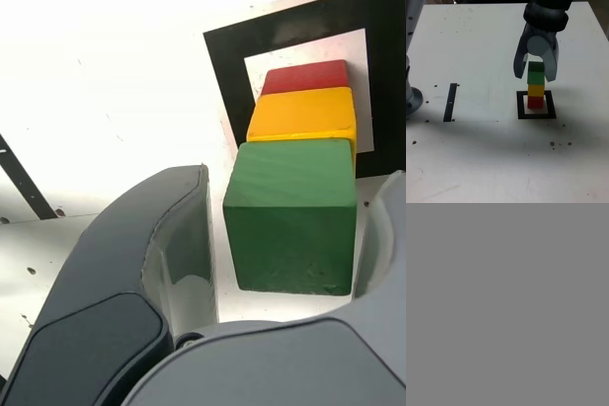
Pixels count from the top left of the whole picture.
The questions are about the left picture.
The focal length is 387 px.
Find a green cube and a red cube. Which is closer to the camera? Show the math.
Green cube: at (290, 216), depth ≈ 11.0 cm
Red cube: at (306, 73), depth ≈ 19.2 cm
Compare the depths: 11.0 < 19.2
Closer: green cube
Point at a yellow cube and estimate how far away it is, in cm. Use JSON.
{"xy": [301, 116], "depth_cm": 15.3}
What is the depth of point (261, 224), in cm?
11.4
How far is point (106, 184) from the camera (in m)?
0.29
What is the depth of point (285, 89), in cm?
18.2
